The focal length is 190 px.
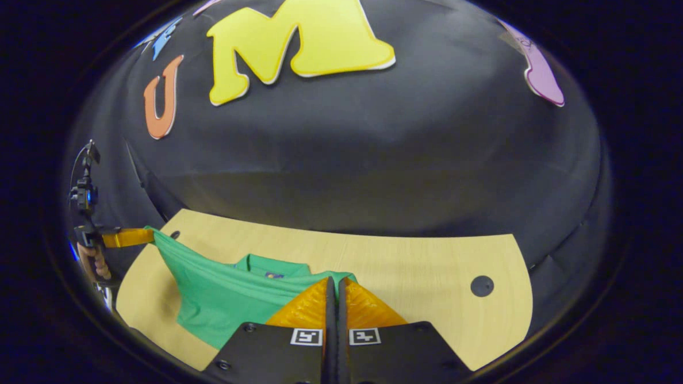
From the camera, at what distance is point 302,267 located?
1.036 ft

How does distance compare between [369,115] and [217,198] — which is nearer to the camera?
[369,115]

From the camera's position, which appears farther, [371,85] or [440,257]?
[440,257]

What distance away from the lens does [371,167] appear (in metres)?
0.292

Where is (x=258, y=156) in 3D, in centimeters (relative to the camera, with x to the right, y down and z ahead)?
(-15.4, -7.7, 31.8)

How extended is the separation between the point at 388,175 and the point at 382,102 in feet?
0.436

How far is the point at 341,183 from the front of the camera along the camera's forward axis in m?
0.323

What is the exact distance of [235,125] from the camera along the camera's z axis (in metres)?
0.287

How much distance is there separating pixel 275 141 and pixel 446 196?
0.323 meters

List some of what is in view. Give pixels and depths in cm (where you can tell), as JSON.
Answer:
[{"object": "wooden table", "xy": [423, 268], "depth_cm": 29.5}, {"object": "shirt", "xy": [222, 299]}, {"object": "collar", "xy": [271, 267], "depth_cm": 32.5}]

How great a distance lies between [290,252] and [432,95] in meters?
0.416

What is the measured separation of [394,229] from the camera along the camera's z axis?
379 millimetres

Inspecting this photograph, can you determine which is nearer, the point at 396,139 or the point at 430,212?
the point at 396,139

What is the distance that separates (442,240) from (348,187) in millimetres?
246

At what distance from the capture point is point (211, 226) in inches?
18.12

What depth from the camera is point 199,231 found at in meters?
0.437

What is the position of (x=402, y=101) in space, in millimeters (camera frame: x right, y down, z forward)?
(85, -142, 218)

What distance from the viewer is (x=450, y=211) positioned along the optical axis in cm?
31.8
